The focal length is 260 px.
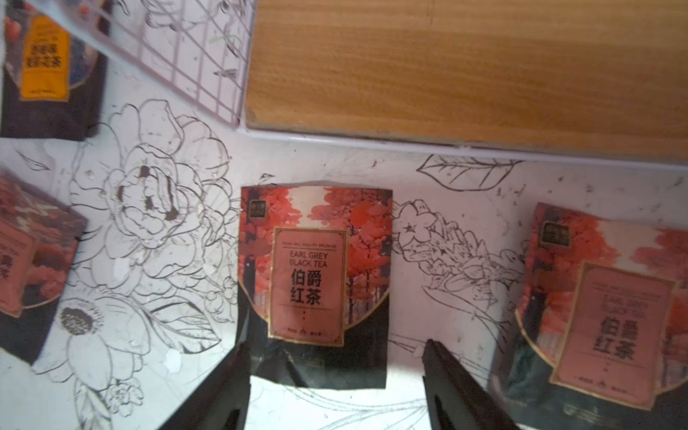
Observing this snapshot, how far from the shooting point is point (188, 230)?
136 mm

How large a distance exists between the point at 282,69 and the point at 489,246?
0.393 ft

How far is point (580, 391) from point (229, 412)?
0.460 feet

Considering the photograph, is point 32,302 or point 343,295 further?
point 32,302

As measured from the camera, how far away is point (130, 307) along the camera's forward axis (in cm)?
14.1

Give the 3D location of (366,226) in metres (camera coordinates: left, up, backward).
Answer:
(-0.010, -0.005, -0.120)

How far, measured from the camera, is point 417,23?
0.354ft

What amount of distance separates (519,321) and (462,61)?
4.15 inches

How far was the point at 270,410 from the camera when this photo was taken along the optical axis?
0.130 m

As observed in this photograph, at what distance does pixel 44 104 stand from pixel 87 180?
49mm

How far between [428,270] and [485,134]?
5.9cm

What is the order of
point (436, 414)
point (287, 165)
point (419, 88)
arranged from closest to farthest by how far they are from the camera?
1. point (436, 414)
2. point (419, 88)
3. point (287, 165)

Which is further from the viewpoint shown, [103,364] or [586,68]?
[103,364]

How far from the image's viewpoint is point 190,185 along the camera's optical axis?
0.447 ft

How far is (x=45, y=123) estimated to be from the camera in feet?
0.471

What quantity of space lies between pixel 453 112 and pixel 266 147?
8.9cm

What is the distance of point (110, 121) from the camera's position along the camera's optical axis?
0.470ft

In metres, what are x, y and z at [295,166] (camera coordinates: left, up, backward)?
(0.025, 0.023, -0.129)

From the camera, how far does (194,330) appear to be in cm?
13.5

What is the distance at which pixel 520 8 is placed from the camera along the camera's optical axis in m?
0.102

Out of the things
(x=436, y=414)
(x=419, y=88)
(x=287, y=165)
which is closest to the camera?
(x=436, y=414)

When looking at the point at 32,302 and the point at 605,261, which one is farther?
the point at 32,302

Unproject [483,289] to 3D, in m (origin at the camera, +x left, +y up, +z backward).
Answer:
(-0.063, -0.031, -0.117)
